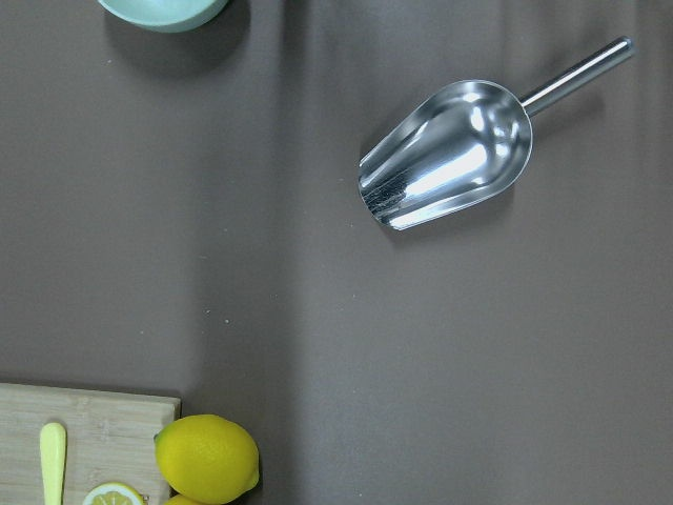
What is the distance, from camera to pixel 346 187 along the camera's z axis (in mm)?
438

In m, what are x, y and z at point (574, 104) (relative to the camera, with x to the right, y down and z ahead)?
(0.209, -0.129, 0.428)

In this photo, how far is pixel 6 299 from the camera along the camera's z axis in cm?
45.3

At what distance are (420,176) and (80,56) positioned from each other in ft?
1.08

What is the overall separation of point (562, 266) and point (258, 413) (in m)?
0.30

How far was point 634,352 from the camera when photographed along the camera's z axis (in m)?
0.43

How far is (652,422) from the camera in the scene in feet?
1.40

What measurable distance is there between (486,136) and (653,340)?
234mm

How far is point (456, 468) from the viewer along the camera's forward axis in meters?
0.43

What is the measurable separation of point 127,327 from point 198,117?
0.668 ft

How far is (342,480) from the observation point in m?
0.44

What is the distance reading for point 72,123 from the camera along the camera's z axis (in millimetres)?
449

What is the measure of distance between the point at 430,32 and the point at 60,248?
1.284 ft

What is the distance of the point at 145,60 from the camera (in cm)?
44.6

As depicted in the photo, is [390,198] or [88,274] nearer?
[390,198]

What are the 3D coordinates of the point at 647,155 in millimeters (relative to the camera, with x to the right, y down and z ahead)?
(272, -84, 426)

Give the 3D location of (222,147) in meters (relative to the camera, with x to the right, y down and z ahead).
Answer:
(-0.105, -0.094, 0.443)

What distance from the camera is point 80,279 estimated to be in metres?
0.45

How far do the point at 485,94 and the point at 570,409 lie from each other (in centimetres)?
28.4
